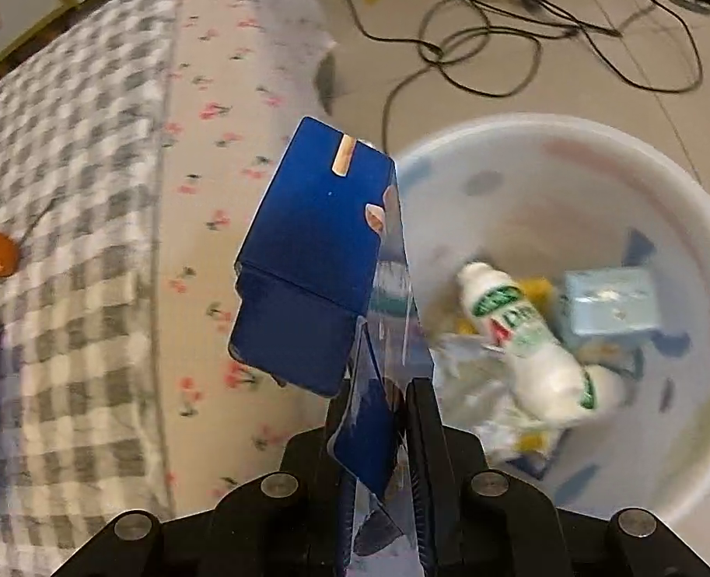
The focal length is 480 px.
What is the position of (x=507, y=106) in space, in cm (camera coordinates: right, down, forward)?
(18.9, -22.6, 54.6)

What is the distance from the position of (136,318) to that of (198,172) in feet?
0.267

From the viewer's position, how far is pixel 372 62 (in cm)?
63.0

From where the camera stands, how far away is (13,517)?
7.87 inches

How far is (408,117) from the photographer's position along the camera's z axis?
0.582 m

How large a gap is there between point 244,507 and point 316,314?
1.46 inches

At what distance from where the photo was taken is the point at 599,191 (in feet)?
0.674

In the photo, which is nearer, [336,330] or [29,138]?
[336,330]

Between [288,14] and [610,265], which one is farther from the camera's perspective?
[288,14]

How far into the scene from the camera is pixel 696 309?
6.99 inches

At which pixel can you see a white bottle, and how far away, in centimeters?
[525, 340], 23.9 centimeters

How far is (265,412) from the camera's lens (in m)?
0.180

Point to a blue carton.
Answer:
[315, 262]

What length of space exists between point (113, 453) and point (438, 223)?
198mm

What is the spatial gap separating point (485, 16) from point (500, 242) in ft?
1.618

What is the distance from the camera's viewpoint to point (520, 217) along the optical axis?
0.842 feet

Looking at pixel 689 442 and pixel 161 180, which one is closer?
pixel 689 442

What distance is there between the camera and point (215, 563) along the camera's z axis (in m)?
0.058

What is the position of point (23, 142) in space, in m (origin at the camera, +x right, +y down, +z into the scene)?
(-0.270, -0.114, 0.307)
